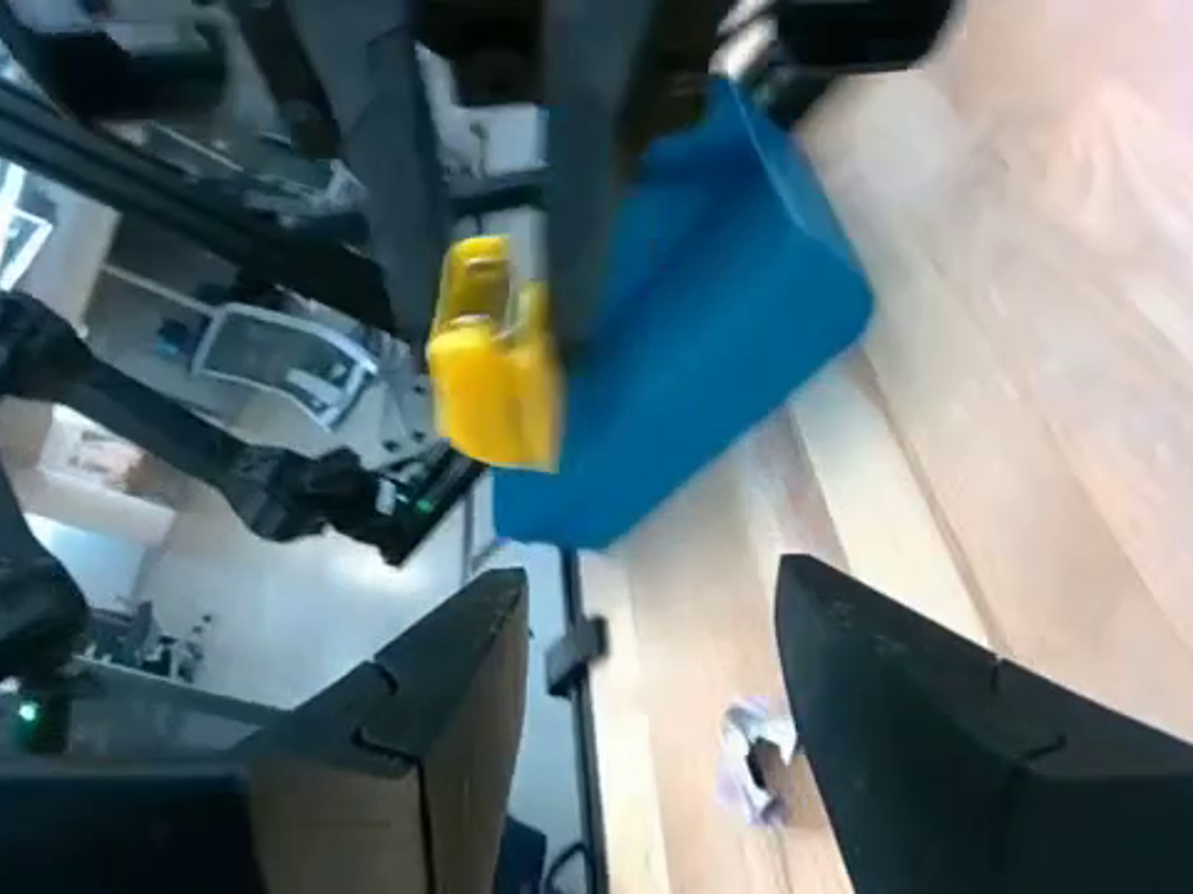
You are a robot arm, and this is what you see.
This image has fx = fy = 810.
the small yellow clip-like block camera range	10.9 cm
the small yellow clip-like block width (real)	1.8 cm
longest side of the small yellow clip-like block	3.3 cm
